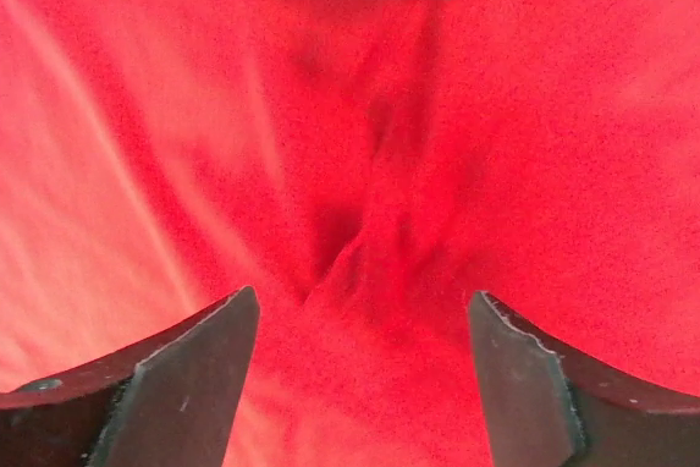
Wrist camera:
> How far forward of the tool tip is the red cloth at pixel <224, 119>, along the tool axis?
Around 3.5 inches.
> sideways offset the red cloth at pixel <224, 119> vs gripper
Left by 2.4 inches.
